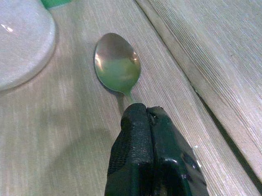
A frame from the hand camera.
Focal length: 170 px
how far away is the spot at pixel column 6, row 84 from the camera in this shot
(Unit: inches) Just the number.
5.5
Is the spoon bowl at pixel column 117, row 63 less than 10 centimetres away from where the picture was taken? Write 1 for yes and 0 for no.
0
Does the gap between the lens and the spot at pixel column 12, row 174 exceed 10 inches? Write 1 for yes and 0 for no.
0
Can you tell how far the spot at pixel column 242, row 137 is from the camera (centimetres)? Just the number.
13.7
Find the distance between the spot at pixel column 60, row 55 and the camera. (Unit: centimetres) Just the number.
18.0
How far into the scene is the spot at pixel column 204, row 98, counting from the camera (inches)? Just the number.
6.0
